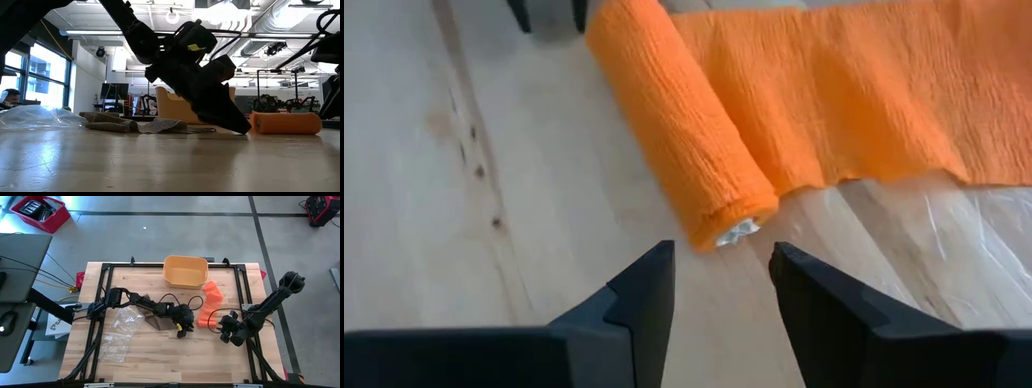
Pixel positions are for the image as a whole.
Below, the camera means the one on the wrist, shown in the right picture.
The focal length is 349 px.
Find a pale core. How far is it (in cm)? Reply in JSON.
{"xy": [739, 231], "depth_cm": 12.9}
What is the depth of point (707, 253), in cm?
13.8
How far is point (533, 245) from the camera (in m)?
0.143
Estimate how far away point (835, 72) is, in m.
0.155
